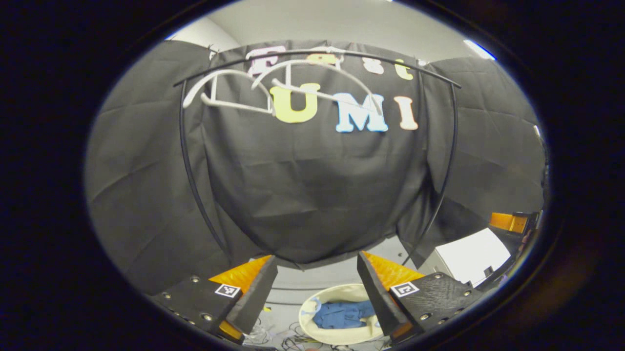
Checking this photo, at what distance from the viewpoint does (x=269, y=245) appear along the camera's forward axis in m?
1.046

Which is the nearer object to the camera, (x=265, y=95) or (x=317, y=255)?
(x=265, y=95)

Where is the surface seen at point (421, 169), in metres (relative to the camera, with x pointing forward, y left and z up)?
(1.058, -0.886, 0.079)

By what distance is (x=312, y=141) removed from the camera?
3.091ft

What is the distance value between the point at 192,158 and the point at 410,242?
6.264 ft

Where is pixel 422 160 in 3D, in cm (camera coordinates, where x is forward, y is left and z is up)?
(103.5, -88.9, 15.9)

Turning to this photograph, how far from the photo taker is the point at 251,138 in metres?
0.898

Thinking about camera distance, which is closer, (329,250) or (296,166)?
(296,166)

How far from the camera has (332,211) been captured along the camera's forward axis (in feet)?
3.376

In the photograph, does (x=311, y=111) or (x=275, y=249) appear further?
(x=275, y=249)

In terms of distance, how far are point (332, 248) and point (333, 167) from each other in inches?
28.21

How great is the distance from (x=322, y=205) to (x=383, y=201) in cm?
47.6

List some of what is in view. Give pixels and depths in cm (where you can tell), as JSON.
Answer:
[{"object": "cream laundry hamper", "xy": [312, 305]}, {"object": "black rack", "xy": [187, 164], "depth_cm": 36.9}]

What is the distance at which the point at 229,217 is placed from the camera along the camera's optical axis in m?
0.947

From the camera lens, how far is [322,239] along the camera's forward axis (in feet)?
3.527

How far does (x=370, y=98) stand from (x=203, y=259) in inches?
62.87

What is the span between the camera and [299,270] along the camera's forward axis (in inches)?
40.61

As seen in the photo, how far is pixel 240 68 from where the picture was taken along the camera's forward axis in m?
0.776
